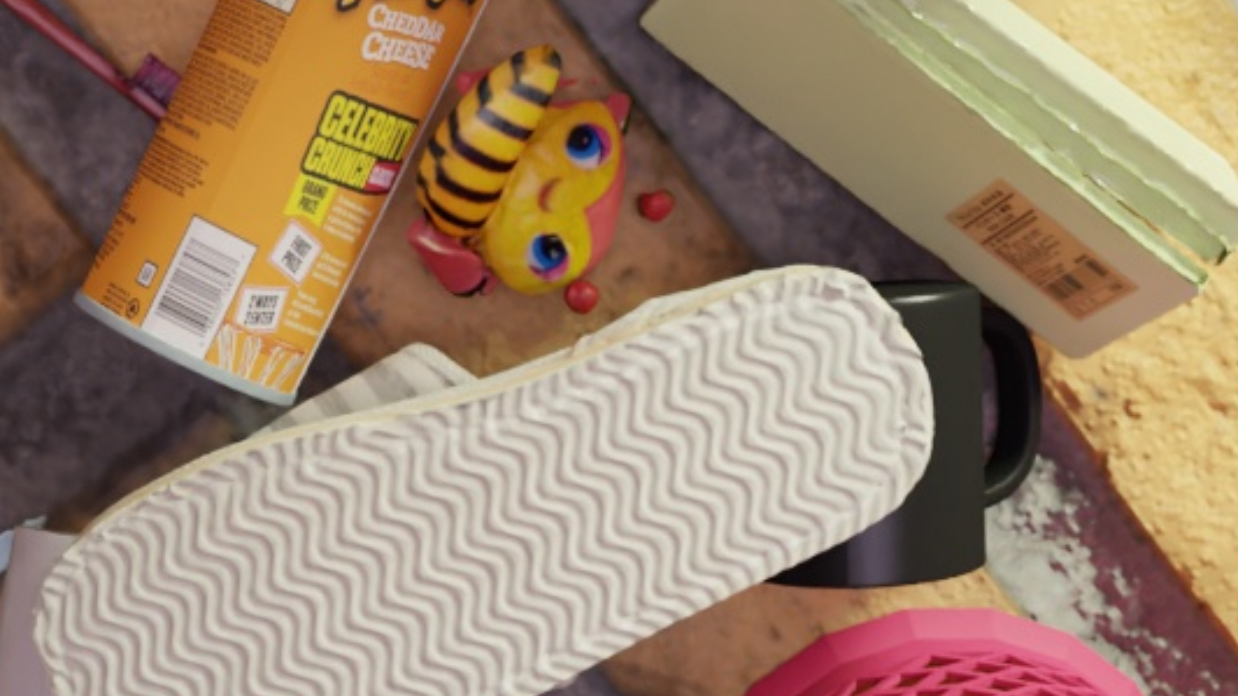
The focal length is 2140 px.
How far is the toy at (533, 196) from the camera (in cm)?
65.9
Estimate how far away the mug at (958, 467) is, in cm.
68.0
